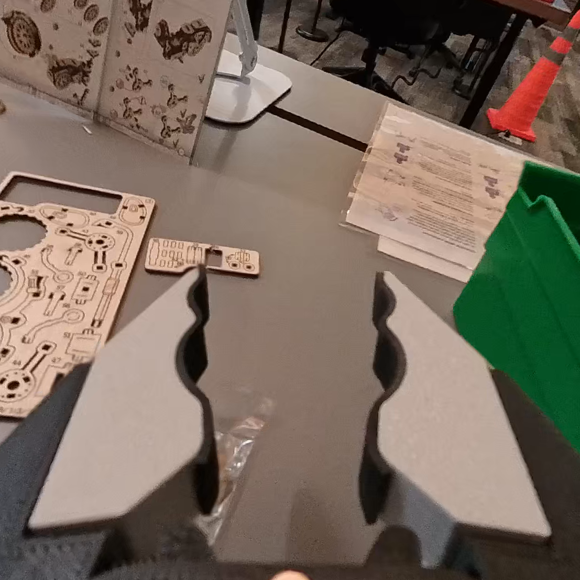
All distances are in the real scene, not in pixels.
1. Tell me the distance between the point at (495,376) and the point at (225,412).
The 3D distance between the point at (495,376) and the point at (225,412) comes to 0.137 meters.
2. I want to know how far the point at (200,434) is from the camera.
The range from the camera to the point at (200,434) is 0.074 meters.
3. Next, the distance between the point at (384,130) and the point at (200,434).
The straight-line distance between the point at (384,130) and the point at (200,434) is 0.459 meters.
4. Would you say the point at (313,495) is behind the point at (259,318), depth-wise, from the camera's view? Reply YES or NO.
NO
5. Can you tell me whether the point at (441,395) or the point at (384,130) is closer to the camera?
Checking the point at (441,395) against the point at (384,130), the one with less depth is the point at (441,395).
